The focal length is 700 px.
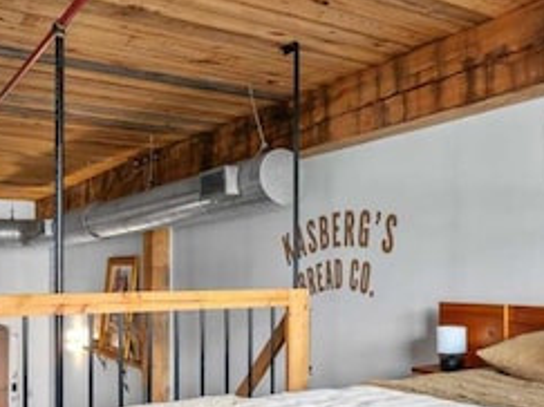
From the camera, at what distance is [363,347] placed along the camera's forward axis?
401cm

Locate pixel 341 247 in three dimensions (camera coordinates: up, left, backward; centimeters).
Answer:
(-27, -44, -428)

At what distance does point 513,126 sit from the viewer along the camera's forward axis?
3.17 m

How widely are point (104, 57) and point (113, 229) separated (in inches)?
87.9

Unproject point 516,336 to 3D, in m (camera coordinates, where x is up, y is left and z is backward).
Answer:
(-0.58, -1.07, -2.94)

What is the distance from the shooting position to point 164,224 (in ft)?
16.9

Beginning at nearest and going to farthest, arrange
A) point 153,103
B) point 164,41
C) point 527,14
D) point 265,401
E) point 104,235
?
1. point 265,401
2. point 527,14
3. point 164,41
4. point 153,103
5. point 104,235

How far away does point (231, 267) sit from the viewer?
546 cm

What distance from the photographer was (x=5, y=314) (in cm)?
261

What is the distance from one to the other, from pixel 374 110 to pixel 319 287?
48.6 inches

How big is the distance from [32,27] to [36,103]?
1431mm

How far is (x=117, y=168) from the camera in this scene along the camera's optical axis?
692 cm

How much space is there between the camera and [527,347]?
2.57 m

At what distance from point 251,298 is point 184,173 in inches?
111

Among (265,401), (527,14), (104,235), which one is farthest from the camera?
(104,235)

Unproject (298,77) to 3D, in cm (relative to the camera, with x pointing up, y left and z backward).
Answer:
(67, -16, -381)

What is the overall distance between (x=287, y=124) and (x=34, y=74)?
4.85 feet

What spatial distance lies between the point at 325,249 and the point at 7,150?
3066mm

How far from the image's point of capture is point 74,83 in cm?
431

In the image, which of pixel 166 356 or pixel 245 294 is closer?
pixel 245 294

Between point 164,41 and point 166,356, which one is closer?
point 164,41

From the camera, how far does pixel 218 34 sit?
11.1 ft
